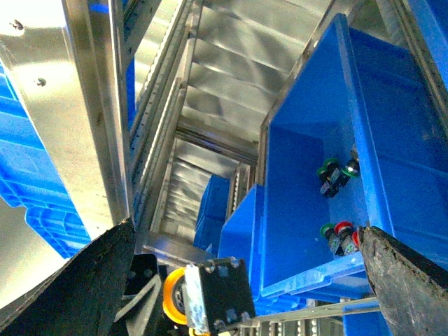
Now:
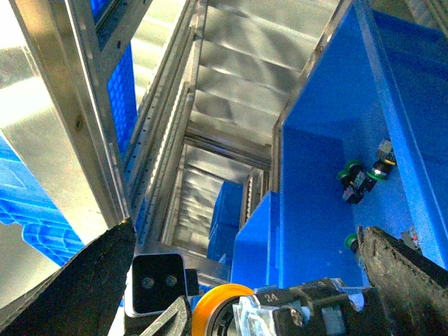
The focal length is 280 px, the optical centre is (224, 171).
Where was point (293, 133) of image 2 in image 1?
[279, 131]
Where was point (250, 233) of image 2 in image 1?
[235, 223]
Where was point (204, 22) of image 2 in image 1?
[198, 21]
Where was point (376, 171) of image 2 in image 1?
[349, 169]
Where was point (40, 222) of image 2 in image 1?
[45, 206]
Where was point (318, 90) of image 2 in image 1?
[302, 94]
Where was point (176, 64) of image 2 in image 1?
[172, 62]
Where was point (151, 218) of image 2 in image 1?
[142, 208]
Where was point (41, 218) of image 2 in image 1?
[48, 201]
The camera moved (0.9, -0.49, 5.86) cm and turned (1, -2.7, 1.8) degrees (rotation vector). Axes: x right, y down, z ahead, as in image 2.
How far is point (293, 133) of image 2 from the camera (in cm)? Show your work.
In image 1: (279, 131)
Lens distortion: small
With the camera's turn undone = (279, 131) rotated by (-1, 2.7, -1.8) degrees = (291, 134)
Parallax in x = 291 - 293 = -2 px, too small to triangulate
Estimated depth ≈ 71.3 cm
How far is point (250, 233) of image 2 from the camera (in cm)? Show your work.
In image 1: (235, 223)
Lens distortion: small
With the camera's turn undone = (235, 223) rotated by (-1, 2.7, -1.8) degrees = (250, 228)
Parallax in y = 228 - 233 = -5 px, too small to triangulate
Estimated depth ≈ 91.6 cm
